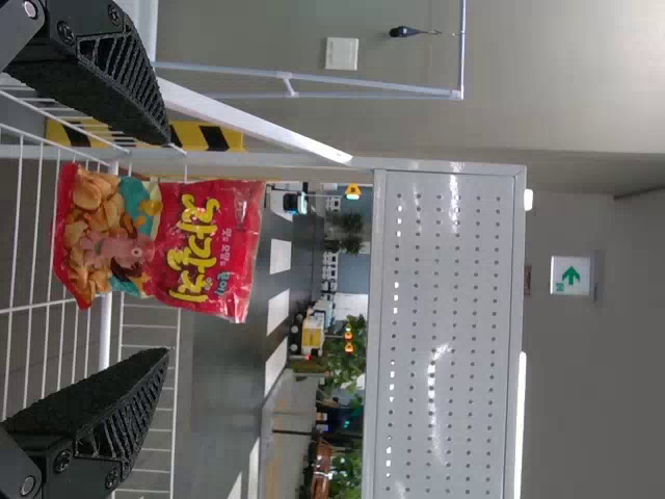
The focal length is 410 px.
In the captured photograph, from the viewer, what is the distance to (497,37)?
150.6cm

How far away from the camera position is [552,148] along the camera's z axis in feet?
4.86

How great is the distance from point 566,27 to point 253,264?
1.60 meters

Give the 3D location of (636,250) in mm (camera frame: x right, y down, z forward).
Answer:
(1551, 23, 2056)

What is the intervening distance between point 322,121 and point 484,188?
1.12 m

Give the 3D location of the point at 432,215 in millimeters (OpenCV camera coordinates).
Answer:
(127, -37, 513)

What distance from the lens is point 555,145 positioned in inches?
58.34

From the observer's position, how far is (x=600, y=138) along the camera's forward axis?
147.1cm

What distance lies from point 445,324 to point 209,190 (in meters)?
0.33

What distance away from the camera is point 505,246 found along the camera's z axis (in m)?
0.51

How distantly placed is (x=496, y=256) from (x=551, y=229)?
2.12 meters

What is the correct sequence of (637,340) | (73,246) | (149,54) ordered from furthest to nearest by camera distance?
(637,340) > (149,54) > (73,246)

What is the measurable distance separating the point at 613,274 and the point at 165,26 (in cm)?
251.8

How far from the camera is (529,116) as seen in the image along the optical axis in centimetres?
149.0

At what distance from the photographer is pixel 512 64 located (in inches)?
59.01

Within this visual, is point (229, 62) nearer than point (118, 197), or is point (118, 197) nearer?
point (118, 197)

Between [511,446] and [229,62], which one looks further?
[229,62]

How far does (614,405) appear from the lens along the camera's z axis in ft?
7.15

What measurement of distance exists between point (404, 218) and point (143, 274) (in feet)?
1.03

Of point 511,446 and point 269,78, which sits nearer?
point 511,446

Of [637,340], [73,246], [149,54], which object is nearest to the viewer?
[73,246]

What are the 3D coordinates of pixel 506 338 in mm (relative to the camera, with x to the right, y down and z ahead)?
(219, 117, 510)

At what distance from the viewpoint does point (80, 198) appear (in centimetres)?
43.3
